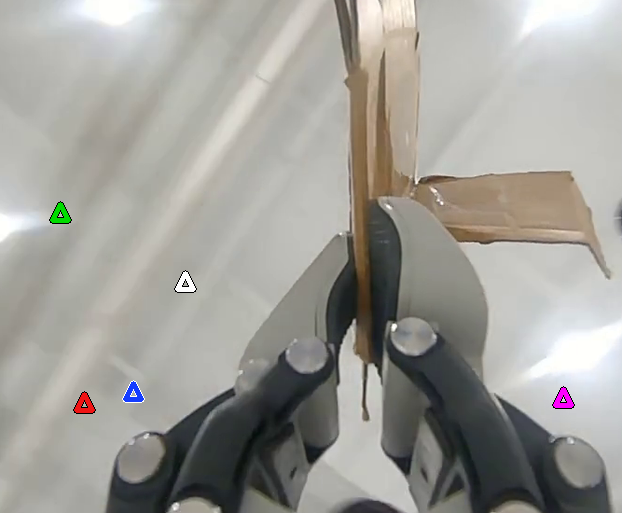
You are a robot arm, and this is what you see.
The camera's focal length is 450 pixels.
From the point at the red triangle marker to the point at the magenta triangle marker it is 551 cm.
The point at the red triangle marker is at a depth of 568 cm.
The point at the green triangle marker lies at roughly 490 cm from the camera.
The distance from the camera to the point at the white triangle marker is 536 cm.
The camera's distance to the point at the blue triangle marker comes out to 560 cm.
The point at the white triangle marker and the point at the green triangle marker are 151 cm apart.
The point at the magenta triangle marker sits 450 cm from the camera.
